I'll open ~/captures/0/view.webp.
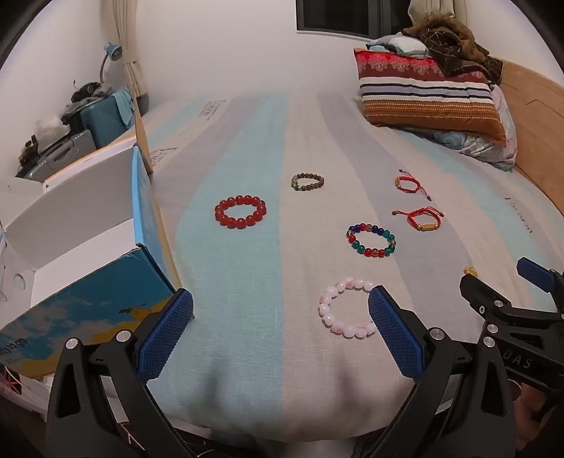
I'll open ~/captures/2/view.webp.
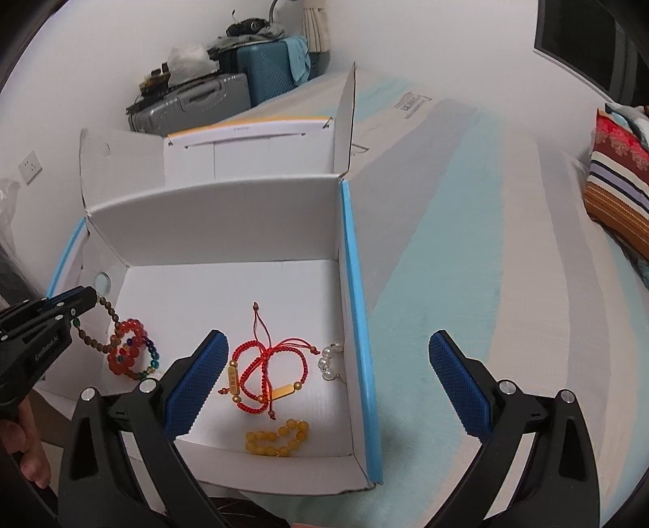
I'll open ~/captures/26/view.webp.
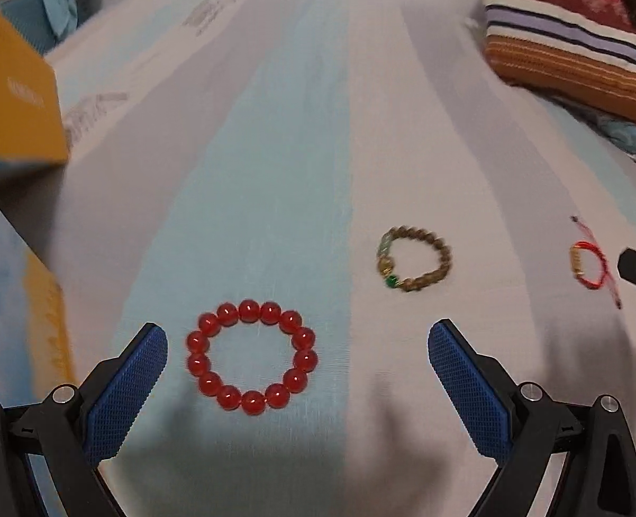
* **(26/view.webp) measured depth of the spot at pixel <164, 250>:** 0.219 m
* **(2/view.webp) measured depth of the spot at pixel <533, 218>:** 0.404 m
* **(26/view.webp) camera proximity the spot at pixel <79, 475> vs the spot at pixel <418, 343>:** the spot at pixel <79, 475>
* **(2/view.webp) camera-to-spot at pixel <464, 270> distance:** 0.304 m
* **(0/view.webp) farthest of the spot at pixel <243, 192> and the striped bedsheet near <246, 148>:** the striped bedsheet near <246, 148>
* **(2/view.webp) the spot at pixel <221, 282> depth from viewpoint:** 0.284 m
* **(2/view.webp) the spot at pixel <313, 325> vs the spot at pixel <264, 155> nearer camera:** the spot at pixel <313, 325>
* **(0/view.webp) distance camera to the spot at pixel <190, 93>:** 1.033 m
